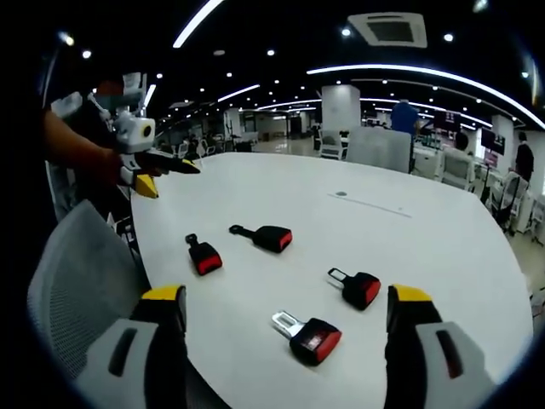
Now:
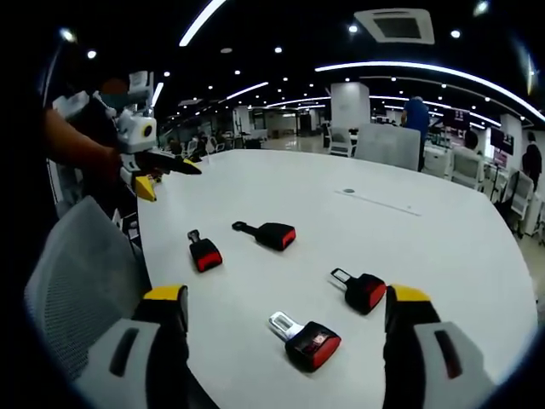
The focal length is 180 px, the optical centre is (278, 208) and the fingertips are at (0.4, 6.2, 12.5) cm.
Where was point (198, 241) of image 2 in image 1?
[197, 245]
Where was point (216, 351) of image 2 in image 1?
[221, 351]
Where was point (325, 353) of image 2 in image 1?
[328, 347]
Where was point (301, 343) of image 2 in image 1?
[305, 339]
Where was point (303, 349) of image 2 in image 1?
[307, 344]
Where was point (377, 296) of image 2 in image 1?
[373, 293]
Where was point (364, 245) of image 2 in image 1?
[357, 246]
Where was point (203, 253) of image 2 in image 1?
[203, 257]
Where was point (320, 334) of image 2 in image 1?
[322, 330]
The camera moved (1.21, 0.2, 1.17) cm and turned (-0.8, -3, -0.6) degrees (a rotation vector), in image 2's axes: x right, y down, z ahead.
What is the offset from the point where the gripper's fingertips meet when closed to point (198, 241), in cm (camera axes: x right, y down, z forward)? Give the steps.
Same point in image 1: (197, 245)
Lens distortion: too large to triangulate
Estimated depth ~ 33.2 cm
Right of the camera ~ -16.0 cm
Down from the camera ~ 6.6 cm
Offset = (right, down, depth) - fingertips = (-16.0, 6.6, 33.2) - (0.4, 6.2, 12.5) = (-16.4, 0.4, 20.7) cm
Between the fingers? no
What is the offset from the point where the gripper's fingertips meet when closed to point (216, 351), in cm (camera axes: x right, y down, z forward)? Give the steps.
Same point in image 1: (221, 351)
Lens distortion: too large to triangulate
Estimated depth ~ 15.5 cm
Right of the camera ~ -7.4 cm
Down from the camera ~ 17.1 cm
Offset = (right, down, depth) - fingertips = (-7.4, 17.1, 15.5) - (0.4, 6.2, 12.5) = (-7.8, 10.9, 3.0) cm
Between the fingers? no
